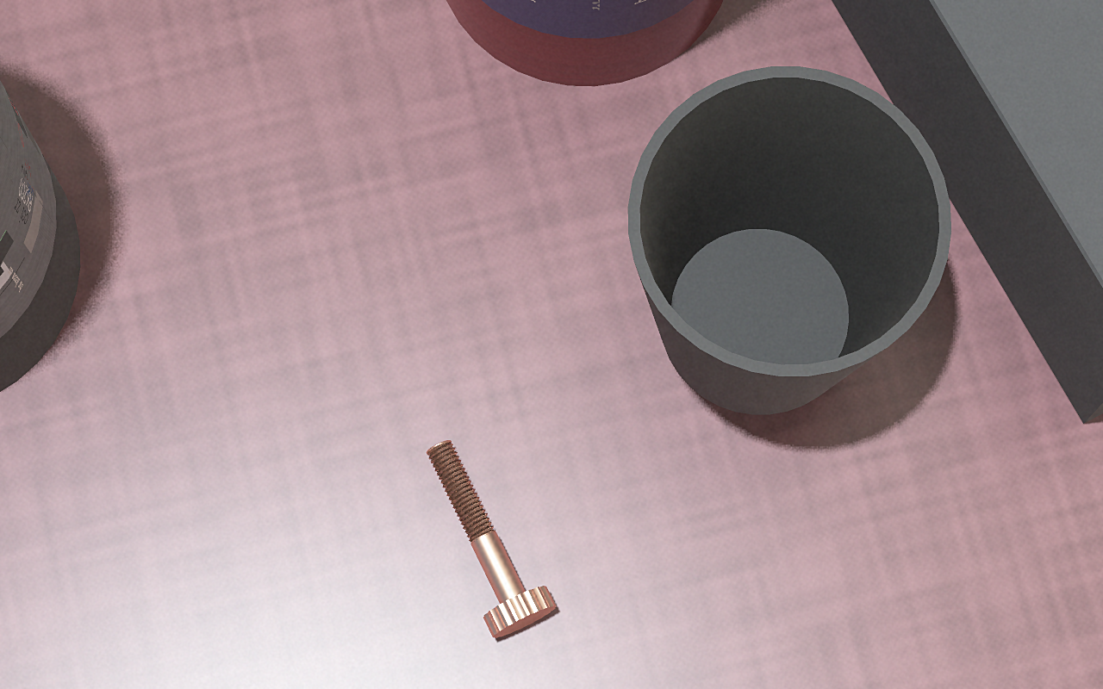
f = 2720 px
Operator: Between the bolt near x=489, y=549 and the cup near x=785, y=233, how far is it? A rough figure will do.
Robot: About 125 millimetres.
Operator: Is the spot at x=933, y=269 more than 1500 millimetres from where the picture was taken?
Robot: No.
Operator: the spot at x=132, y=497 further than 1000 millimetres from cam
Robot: No.
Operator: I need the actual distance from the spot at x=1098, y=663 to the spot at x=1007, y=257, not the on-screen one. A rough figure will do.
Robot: About 114 millimetres.
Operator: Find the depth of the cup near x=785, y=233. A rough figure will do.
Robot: About 771 millimetres.
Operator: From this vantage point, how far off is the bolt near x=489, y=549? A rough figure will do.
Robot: About 740 millimetres.
